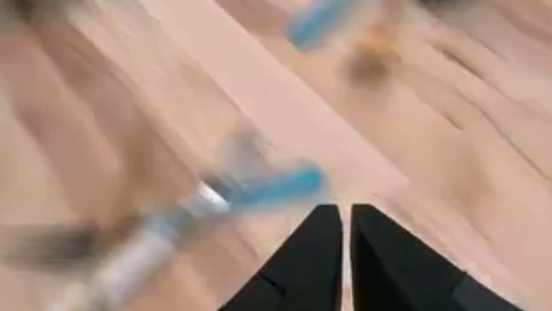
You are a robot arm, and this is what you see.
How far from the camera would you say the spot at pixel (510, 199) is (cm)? about 30 cm
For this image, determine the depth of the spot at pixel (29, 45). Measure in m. about 0.47 m
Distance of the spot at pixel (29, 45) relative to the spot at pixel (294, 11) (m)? about 0.23 m
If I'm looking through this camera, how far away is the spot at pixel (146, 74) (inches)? about 16 in
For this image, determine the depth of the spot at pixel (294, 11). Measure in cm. about 41 cm
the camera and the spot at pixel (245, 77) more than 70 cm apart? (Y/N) N
